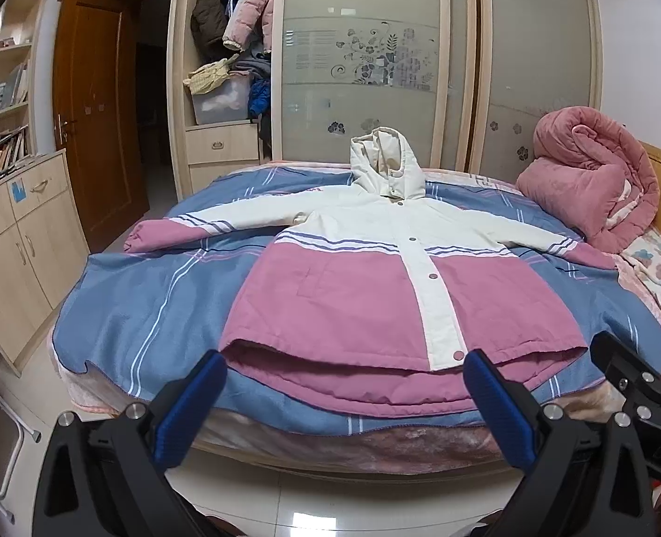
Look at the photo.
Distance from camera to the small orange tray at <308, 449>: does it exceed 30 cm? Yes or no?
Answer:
not visible
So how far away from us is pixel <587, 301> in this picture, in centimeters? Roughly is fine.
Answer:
approximately 40 cm
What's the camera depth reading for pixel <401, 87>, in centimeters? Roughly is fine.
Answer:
approximately 114 cm
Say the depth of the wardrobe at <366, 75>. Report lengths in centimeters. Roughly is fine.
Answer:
approximately 113 cm
